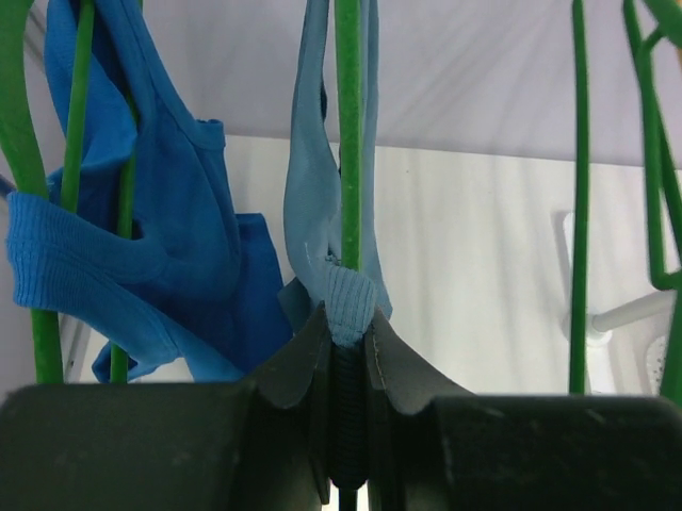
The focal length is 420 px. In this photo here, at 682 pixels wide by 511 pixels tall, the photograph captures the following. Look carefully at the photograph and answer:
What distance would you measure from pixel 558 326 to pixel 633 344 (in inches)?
4.50

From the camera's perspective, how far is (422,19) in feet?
1.611

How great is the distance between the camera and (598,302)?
2.065 feet

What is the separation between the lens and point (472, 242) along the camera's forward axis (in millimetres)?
650

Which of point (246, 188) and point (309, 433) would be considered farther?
point (246, 188)

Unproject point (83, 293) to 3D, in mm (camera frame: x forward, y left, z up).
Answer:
(187, 119, -17)

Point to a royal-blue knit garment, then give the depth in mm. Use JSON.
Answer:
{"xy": [181, 224], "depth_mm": 330}

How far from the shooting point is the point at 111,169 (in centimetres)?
24.7

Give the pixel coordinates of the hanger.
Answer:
[348, 128]

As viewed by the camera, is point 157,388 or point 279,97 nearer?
point 157,388

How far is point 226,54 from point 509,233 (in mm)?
491

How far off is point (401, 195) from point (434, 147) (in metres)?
0.115

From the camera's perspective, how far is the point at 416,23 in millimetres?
496

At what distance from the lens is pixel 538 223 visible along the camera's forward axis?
0.671 meters

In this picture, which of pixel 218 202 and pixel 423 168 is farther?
pixel 423 168

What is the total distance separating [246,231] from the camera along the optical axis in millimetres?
613

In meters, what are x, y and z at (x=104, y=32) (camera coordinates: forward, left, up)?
(0.238, 0.140, 0.129)

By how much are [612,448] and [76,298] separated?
20.7 centimetres

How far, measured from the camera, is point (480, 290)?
2.038 ft
